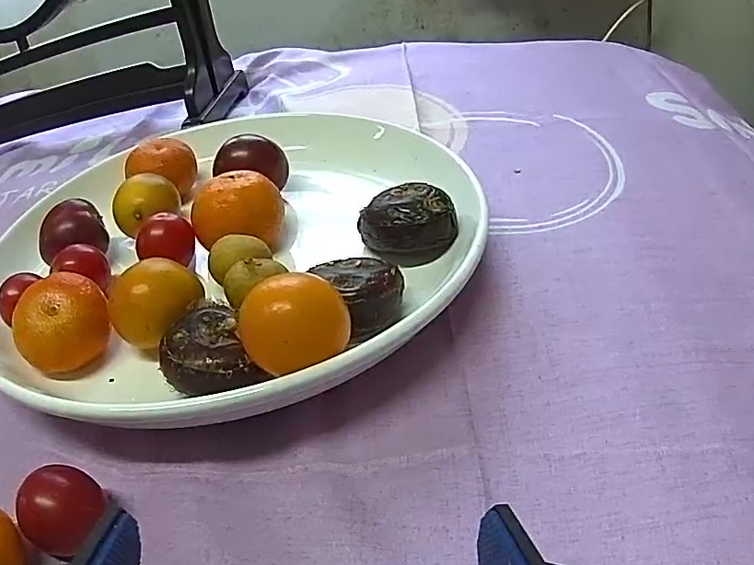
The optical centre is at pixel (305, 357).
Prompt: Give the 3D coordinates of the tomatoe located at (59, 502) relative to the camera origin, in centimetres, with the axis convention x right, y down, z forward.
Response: (-7.9, 4.3, 16.3)

